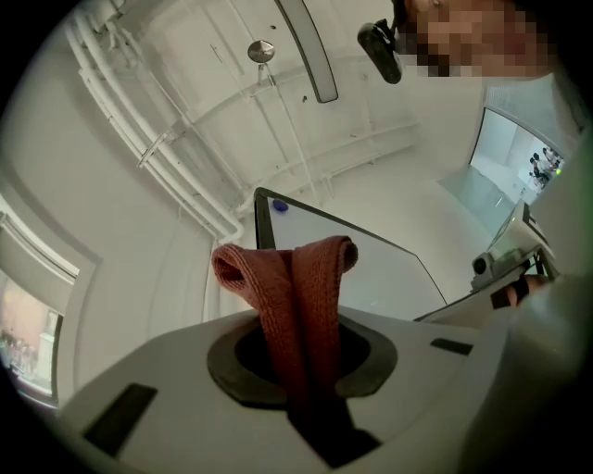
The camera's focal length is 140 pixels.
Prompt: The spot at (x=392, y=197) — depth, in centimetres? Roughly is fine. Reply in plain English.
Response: From the lens, the spot at (x=392, y=197) is about 162 cm away.

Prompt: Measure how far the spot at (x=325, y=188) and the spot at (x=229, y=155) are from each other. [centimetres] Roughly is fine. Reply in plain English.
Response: The straight-line distance between the spot at (x=325, y=188) and the spot at (x=229, y=155) is 150 cm.

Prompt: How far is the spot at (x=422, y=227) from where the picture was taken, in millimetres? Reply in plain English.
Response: The estimated depth of the spot at (x=422, y=227) from the camera is 1263 mm.

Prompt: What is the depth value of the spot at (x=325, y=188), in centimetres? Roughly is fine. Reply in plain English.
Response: From where the picture was taken, the spot at (x=325, y=188) is about 209 cm away.

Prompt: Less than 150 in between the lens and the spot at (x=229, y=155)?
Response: Yes.

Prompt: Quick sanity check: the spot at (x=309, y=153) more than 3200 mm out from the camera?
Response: No.

